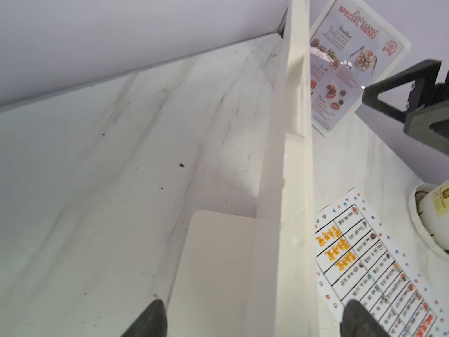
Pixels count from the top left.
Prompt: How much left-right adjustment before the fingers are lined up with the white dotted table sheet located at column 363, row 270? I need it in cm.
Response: 17.5 cm to the right

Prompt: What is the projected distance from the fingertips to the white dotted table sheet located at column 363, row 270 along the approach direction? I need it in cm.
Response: 25.8 cm

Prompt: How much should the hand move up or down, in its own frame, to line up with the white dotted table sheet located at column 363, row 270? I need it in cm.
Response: 26.0 cm down

